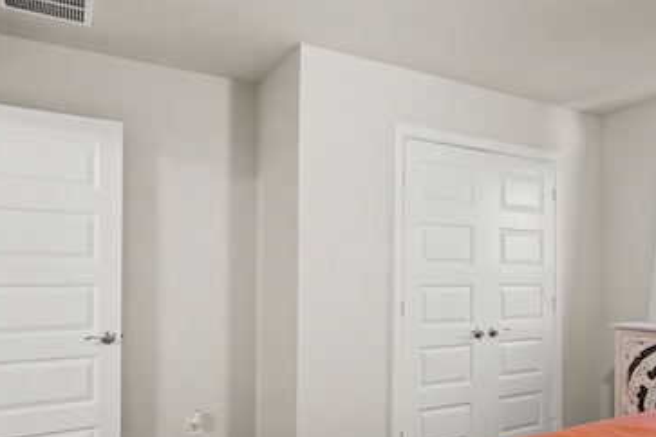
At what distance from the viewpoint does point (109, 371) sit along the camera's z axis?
127 inches

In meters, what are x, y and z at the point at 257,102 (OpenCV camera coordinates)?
(-0.44, -0.75, 3.91)

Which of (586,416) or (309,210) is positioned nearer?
(309,210)

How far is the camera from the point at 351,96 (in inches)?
131

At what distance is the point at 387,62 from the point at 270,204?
1.10 m

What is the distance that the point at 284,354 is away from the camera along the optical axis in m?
3.25

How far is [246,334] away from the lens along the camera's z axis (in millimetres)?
3731

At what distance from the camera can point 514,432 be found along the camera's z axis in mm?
3649

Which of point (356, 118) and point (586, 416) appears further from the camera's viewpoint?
point (586, 416)

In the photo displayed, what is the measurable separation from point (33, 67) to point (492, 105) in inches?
106

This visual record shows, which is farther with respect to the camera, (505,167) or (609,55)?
(505,167)

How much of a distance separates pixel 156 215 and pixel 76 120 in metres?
0.66

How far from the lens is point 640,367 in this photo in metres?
3.26

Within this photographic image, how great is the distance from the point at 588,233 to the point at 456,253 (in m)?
1.29

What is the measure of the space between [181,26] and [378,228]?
1.46m

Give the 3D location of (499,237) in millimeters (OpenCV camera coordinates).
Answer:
(1156, 127, 3715)

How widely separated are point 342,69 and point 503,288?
68.2 inches

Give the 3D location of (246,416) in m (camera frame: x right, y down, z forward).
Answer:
(-0.51, 1.27, 3.68)

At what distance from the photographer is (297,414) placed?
302 centimetres

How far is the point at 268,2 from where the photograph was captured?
2.82 metres

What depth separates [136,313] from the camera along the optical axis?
351 centimetres
